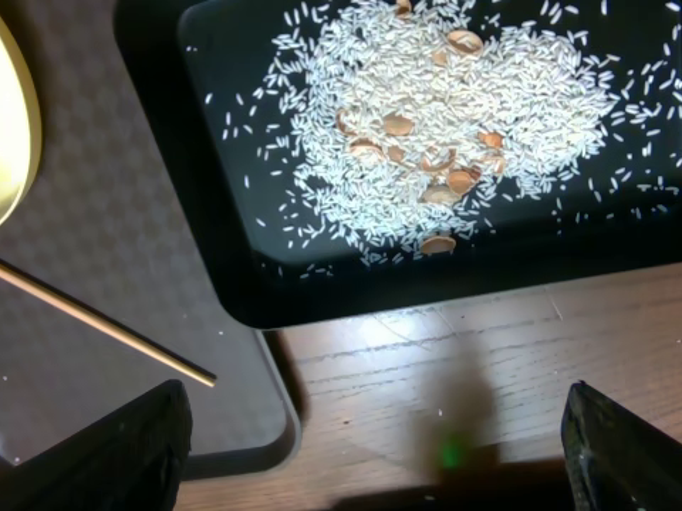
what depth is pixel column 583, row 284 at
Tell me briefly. The distance between the lens and pixel column 583, row 284 is 265 mm.
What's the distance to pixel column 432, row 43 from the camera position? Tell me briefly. Pixel column 432, row 43 is at a depth of 229 mm.
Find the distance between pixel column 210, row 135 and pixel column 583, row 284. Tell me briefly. The distance of pixel column 210, row 135 from pixel column 583, row 284 is about 236 mm.
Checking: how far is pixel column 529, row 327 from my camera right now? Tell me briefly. Measured from the camera, pixel column 529, row 327 is 281 mm away.
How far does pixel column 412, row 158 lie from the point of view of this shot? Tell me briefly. In camera coordinates, pixel column 412, row 158 has a depth of 251 mm.
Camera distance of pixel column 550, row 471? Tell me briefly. Pixel column 550, row 471 is at a depth of 321 mm.
